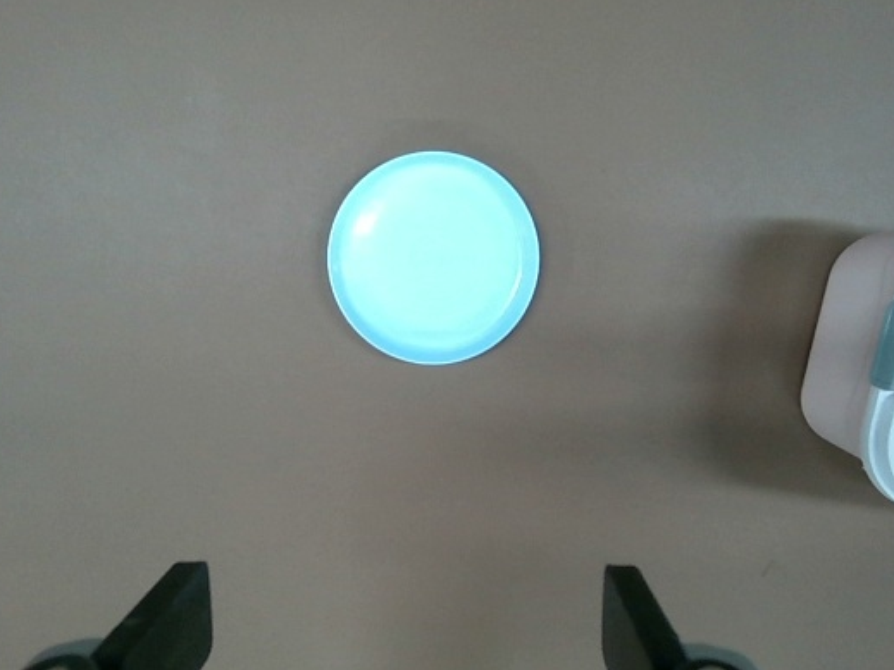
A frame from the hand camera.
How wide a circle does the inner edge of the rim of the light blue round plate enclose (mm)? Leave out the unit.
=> 172
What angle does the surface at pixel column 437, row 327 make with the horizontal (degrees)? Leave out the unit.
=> 2
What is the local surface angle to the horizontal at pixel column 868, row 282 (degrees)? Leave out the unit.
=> 79
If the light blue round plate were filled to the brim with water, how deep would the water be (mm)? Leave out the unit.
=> 11
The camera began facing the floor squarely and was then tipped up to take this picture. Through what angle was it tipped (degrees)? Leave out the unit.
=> 7
